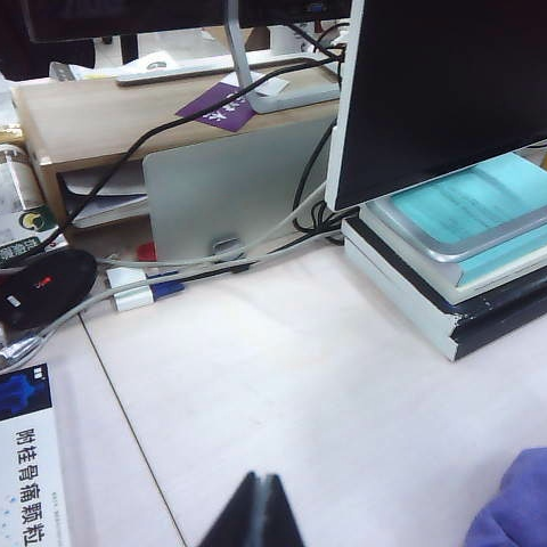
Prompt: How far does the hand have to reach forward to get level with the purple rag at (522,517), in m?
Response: About 0.192 m

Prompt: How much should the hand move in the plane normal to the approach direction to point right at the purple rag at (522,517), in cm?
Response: Right: 16.6 cm; down: 27.3 cm

